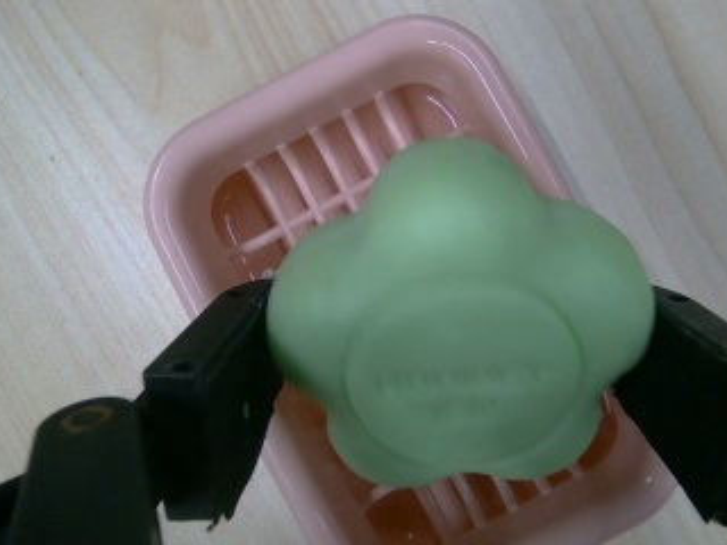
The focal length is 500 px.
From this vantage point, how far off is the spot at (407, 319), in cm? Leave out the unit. 6.6
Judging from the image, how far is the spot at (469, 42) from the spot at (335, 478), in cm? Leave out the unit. 10.2
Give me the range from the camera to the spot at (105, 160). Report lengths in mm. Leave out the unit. 143
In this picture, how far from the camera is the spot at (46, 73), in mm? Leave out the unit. 144
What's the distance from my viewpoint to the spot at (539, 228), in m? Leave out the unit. 0.068
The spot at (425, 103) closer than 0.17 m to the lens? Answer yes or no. Yes.
